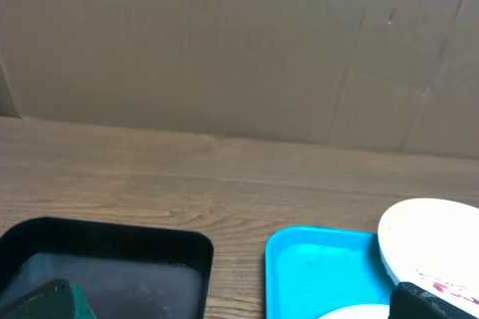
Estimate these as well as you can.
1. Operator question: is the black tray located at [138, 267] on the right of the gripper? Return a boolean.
False
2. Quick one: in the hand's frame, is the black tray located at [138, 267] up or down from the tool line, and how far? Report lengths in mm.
The up/down move of the end effector in its own frame that lines it up with the black tray located at [138, 267] is 143 mm down.
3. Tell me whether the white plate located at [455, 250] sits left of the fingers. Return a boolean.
False
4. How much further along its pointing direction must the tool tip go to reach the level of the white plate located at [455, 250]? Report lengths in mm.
I'd say 223 mm.
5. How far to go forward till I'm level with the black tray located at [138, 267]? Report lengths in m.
0.18 m.
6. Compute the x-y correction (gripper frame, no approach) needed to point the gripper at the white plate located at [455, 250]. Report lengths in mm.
It's 251 mm to the right and 157 mm down in the gripper's frame.
